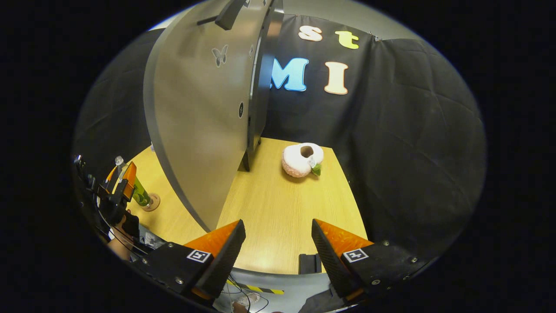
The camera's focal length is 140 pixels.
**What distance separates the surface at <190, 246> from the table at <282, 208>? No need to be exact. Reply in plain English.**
~0.34 m

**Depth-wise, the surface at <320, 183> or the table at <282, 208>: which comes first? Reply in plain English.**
The nearer one is the table at <282, 208>.

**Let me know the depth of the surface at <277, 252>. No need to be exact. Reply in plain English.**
It's about 0.27 m away.

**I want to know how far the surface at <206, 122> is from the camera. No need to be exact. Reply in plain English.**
Close to 0.16 m.

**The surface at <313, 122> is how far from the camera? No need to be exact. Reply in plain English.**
Around 0.86 m.

